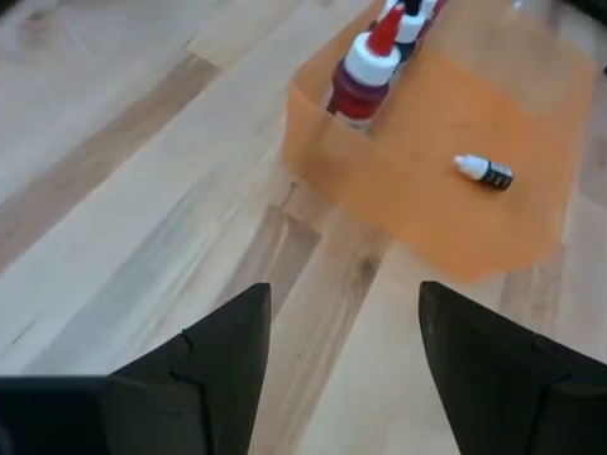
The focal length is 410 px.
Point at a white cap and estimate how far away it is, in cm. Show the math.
Pixel: (368, 67)
Endpoints: (349, 50), (392, 71)
Span in the image = √((392 - 349)² + (71 - 50)²) = 48 px
Actual span ≈ 2.6 cm
Depth = focal length · actual span / span in the image = 410 · 2.6 / 48 = 22.2 cm
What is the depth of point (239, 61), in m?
0.33
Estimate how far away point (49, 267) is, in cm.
21.5
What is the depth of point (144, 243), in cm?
23.7
